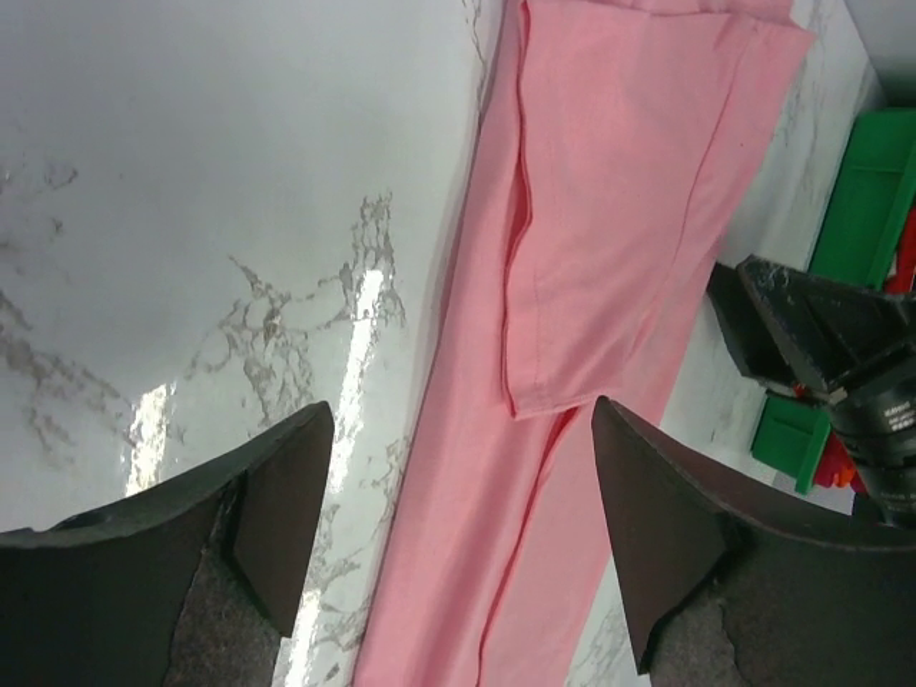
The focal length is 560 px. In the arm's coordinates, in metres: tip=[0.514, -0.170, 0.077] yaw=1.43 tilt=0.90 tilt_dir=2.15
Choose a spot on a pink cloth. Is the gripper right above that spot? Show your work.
Pink cloth: pixel (631, 118)
Where the gripper would land: (338, 357)
Offset right in the picture ≈ 0.152 m
Offset up in the picture ≈ 0.079 m
Picture right, in the arm's axes = (cos(yaw), sin(yaw)) = (cos(1.43), sin(1.43)) = (0.140, 0.990)
Picture up, in the arm's axes = (-sin(yaw), cos(yaw)) = (-0.990, 0.140)
Move = offset right × picture right + offset up × picture up = 0.152 × (0.140, 0.990) + 0.079 × (-0.990, 0.140) = (-0.057, 0.162) m
Goal = tip + move = (0.514, -0.170) + (-0.057, 0.162) = (0.457, -0.008) m
Length of the move = √((-0.057)² + 0.162²) = 0.172 m
Lined up (within 0.02 m)? 0.172 ≥ 0.02, so no
